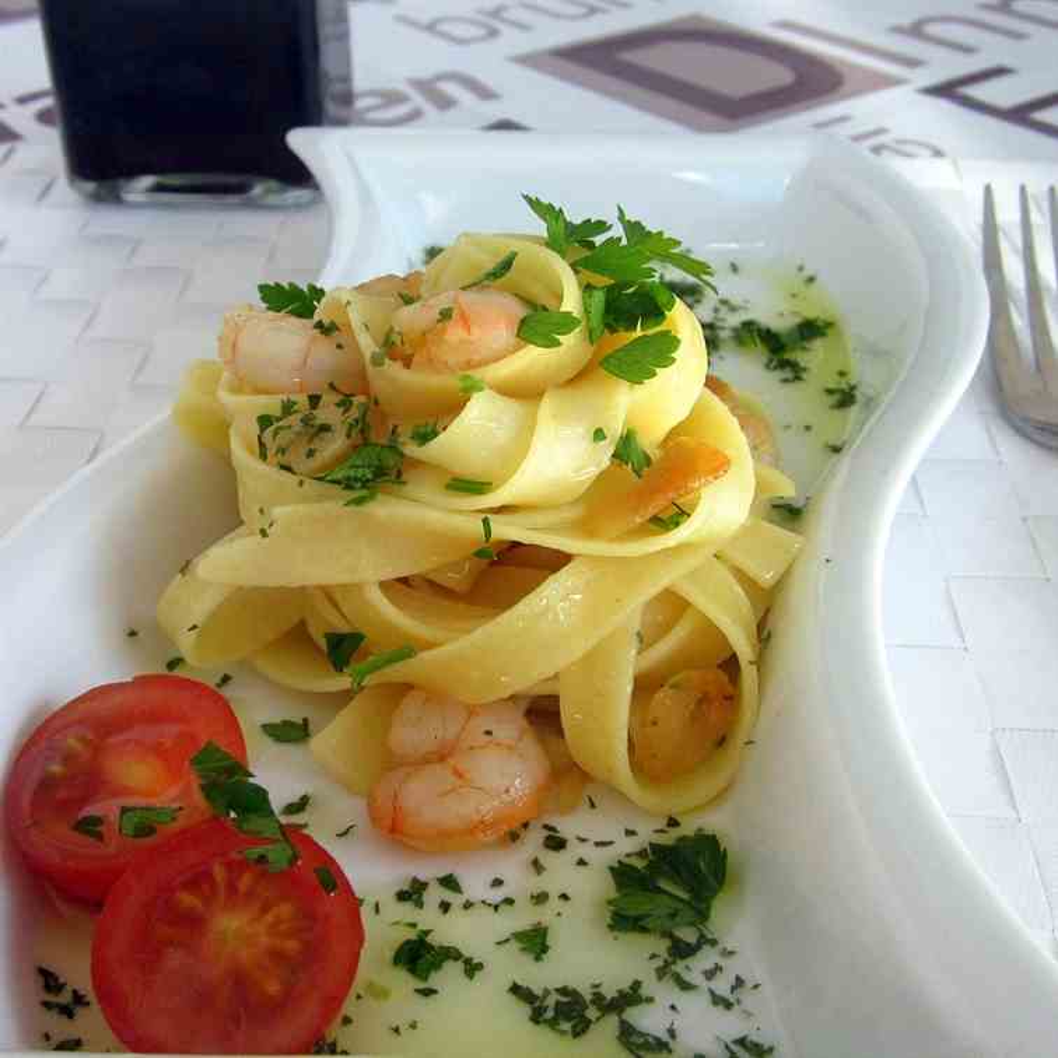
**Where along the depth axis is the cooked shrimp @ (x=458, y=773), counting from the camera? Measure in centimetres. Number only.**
25

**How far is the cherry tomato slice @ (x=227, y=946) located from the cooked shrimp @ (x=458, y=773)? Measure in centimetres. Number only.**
4

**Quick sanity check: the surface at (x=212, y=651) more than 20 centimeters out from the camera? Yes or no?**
Yes.

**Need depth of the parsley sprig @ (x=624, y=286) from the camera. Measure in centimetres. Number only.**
27

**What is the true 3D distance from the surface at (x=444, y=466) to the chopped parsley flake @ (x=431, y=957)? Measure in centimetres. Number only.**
6

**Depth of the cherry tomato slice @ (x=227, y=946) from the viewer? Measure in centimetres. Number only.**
22

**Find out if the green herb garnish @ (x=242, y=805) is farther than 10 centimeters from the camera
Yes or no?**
Yes.

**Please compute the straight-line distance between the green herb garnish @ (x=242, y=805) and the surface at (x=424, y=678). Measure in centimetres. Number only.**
4

